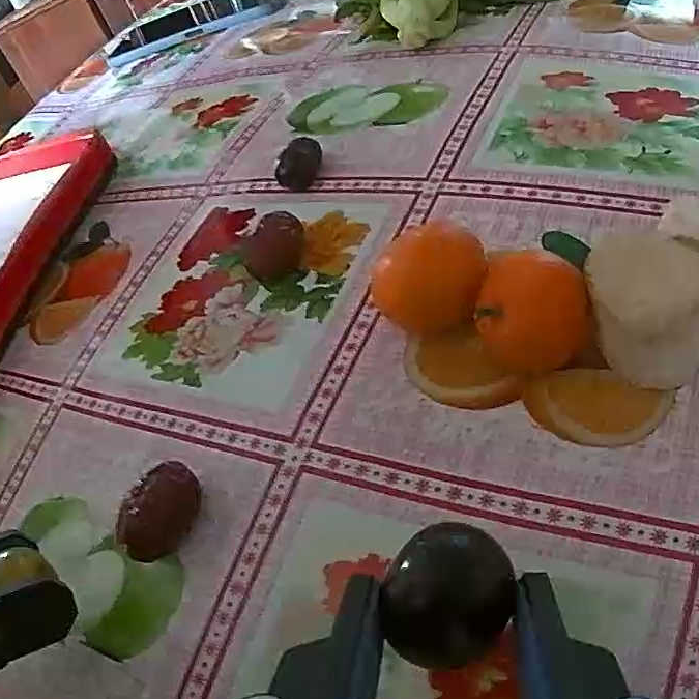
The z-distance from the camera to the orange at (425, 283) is one hundred eighty millimetres.
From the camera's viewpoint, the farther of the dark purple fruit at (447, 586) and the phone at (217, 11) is the phone.
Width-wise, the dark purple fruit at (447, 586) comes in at twenty-four millimetres.
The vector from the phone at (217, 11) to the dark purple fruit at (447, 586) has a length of five hundred twenty-six millimetres.
